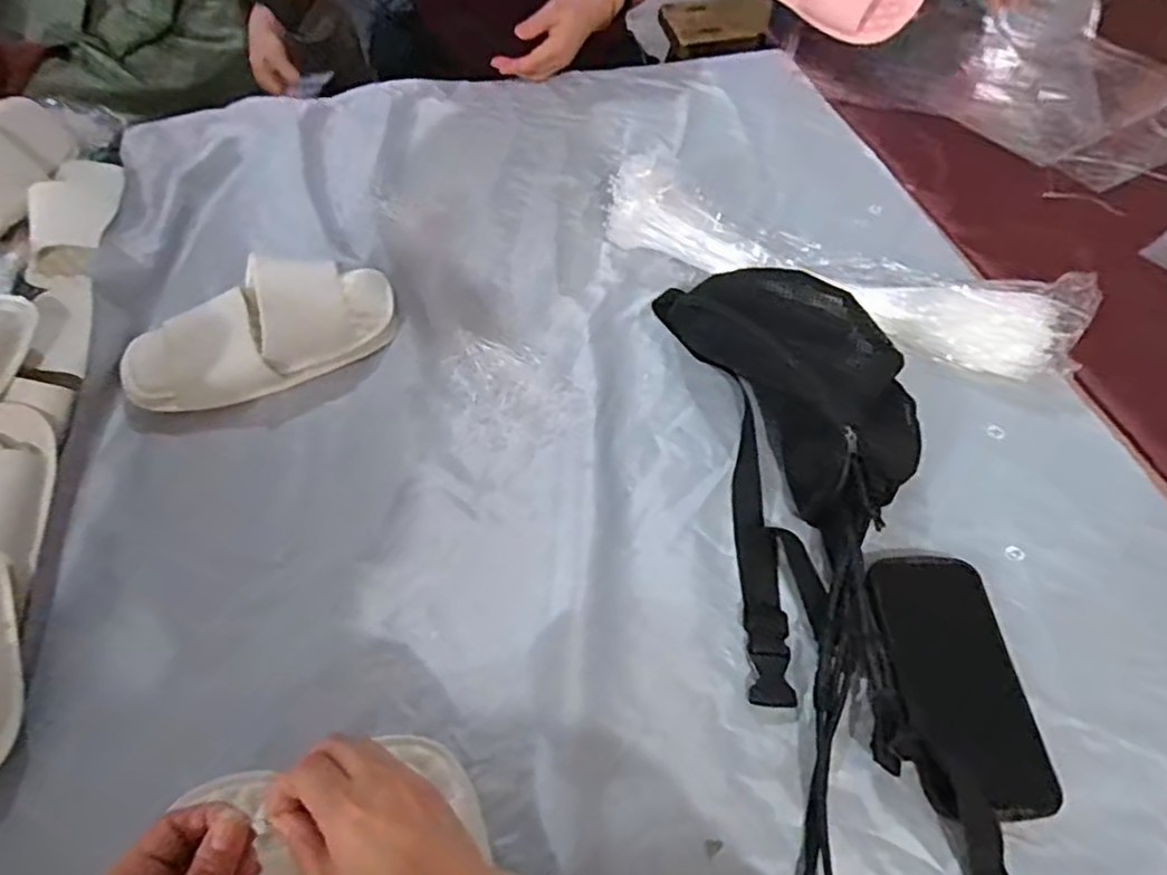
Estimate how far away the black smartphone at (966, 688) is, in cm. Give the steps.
Edge pixels: (908, 555), (1010, 821)
Real size across the view ≈ 18.9 cm
Size in pixels = √((1010 − 908)² + (821 − 555)²) = 285 px
Focal length ≈ 700 px
Depth = focal length × real size / size in pixels = 700 × 18.9 / 285 = 46.4 cm
